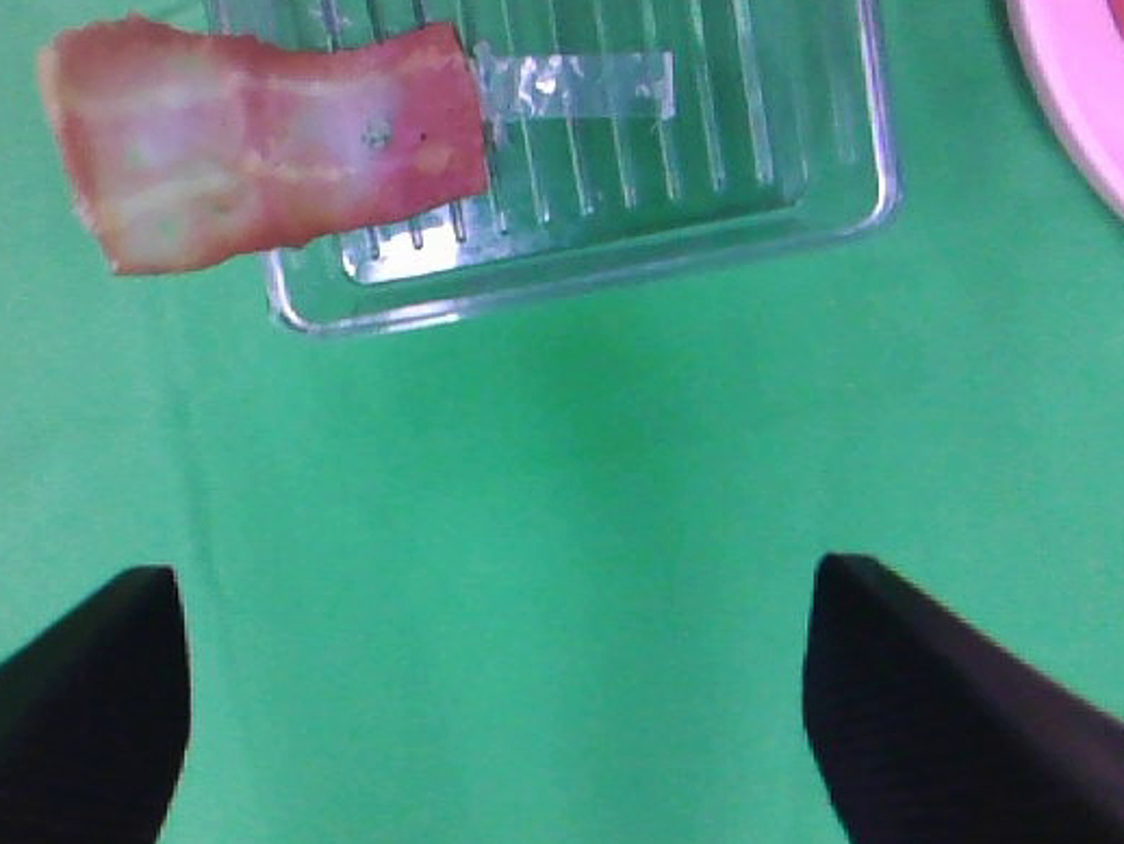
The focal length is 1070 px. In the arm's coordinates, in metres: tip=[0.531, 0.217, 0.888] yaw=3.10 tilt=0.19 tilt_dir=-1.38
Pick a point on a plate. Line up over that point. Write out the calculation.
Plate: at (1120, 122)
Going straight down, the gripper lands at: (508, 374)
Offset right in the picture ~ 0.136 m
Offset up in the picture ~ 0.066 m
Picture right, in the arm's axes = (cos(yaw), sin(yaw)) = (cos(3.10), sin(3.10)) = (-0.999, 0.042)
Picture up, in the arm's axes = (-sin(yaw), cos(yaw)) = (-0.042, -0.999)
Move = offset right * picture right + offset up * picture up = 0.136 * (-0.999, 0.042) + 0.066 * (-0.042, -0.999) = (-0.139, -0.060) m
New position = tip + move = (0.531, 0.217) + (-0.139, -0.060) = (0.392, 0.157) m
Length of the move = sqrt((-0.139)**2 + (-0.060)**2) = 0.151 m
Already lined up (within 0.02 m)? 0.151 >= 0.02, so no
